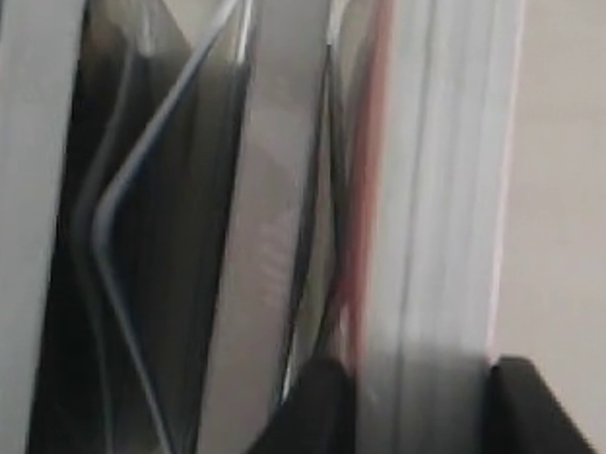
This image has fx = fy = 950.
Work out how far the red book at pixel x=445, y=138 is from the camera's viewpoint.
About 10.6 centimeters

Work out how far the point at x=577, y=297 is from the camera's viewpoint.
About 36.2 centimeters

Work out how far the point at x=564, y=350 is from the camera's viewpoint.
About 36.3 centimeters

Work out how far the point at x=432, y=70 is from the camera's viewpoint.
About 10.6 centimeters

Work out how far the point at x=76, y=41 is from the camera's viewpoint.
About 15.2 centimeters

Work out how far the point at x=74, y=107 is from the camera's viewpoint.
About 15.5 centimeters

